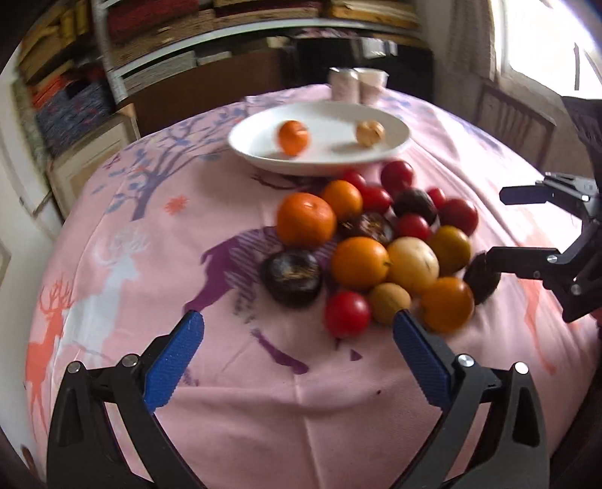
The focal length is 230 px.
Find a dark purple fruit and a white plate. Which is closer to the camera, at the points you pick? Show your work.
Dark purple fruit: at (291, 274), depth ≈ 15.5 cm
White plate: at (333, 150), depth ≈ 28.5 cm
Depths: 15.5 < 28.5
Closer: dark purple fruit
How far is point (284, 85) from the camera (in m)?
0.989
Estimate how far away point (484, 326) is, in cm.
12.1
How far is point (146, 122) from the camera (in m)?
0.846
